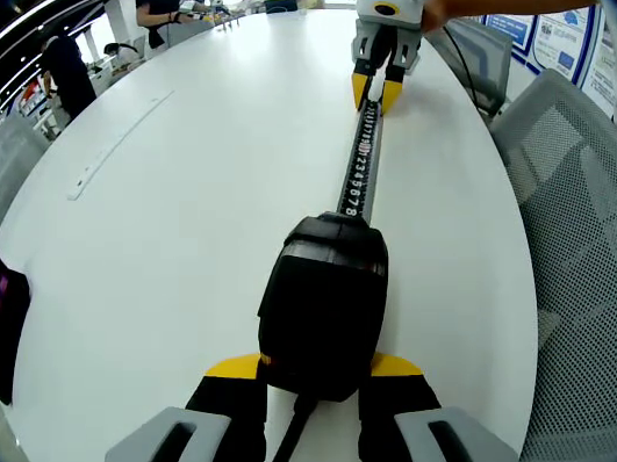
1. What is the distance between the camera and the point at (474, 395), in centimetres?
11.7
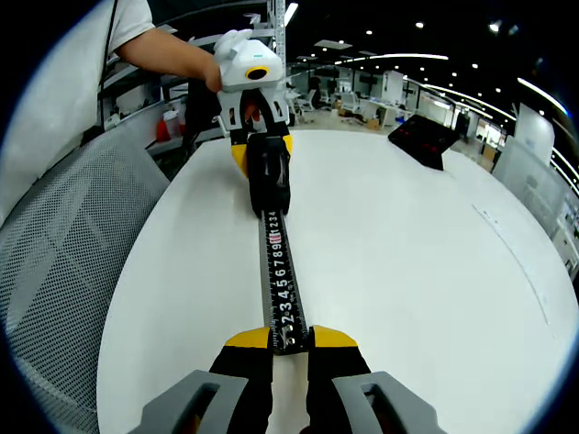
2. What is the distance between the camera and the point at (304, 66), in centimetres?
434.8
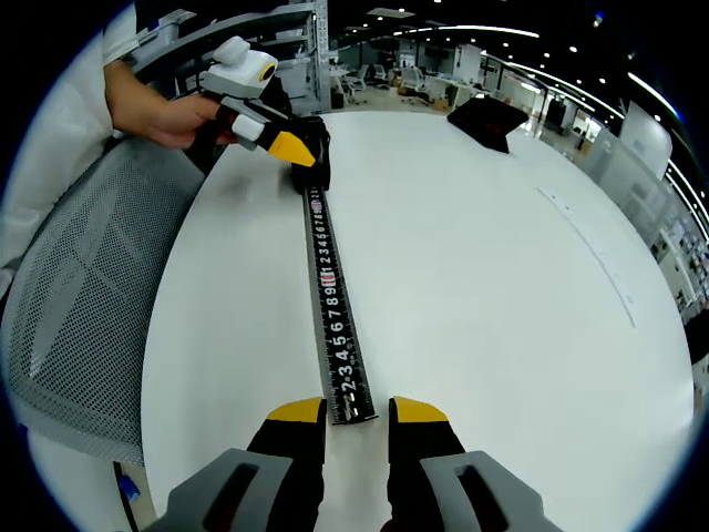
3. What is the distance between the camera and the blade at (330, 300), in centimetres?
16.4
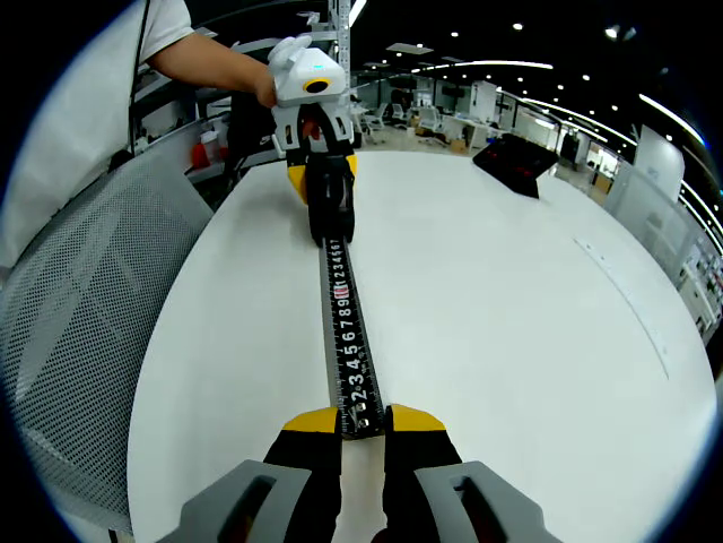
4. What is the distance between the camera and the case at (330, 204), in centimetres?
21.0
